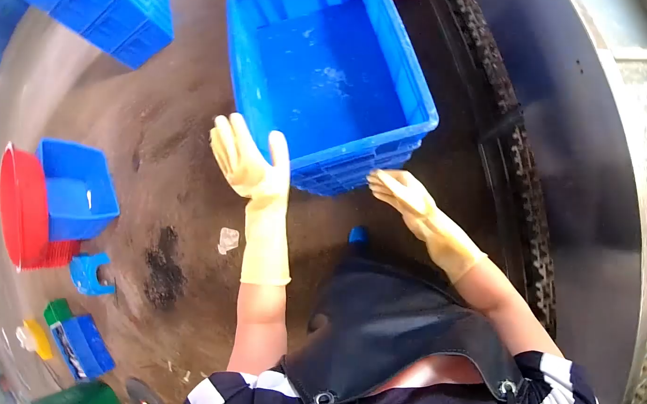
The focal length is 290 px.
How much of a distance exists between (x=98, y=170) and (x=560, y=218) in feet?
8.932

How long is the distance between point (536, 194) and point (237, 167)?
3.845ft

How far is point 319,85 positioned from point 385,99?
17.1 centimetres

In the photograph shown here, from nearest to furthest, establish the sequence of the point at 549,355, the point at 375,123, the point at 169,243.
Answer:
the point at 549,355
the point at 375,123
the point at 169,243

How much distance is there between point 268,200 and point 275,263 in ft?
0.338

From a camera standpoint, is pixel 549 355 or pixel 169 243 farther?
pixel 169 243

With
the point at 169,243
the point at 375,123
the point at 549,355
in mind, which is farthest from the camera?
the point at 169,243

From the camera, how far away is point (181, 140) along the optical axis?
1574 millimetres

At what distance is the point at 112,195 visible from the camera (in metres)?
1.743

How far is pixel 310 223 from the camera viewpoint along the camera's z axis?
151.1 cm

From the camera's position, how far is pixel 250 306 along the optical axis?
44.5cm

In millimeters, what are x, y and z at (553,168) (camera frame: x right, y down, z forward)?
(649, -80, 635)

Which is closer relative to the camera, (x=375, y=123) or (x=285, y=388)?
(x=285, y=388)

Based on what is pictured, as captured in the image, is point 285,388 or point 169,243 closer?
point 285,388

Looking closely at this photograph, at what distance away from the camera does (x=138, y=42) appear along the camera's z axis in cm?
145.5

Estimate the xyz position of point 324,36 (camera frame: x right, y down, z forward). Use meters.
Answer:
(-0.010, -0.447, 0.701)

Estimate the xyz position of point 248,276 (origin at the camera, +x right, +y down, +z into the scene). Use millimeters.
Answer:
(-125, 123, 461)

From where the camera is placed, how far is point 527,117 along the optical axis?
0.716 metres

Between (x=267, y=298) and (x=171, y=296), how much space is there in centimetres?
152.0

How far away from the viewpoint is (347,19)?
693 millimetres

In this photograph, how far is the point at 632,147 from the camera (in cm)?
31.4

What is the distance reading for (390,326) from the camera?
0.932ft

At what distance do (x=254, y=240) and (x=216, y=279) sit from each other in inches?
48.58
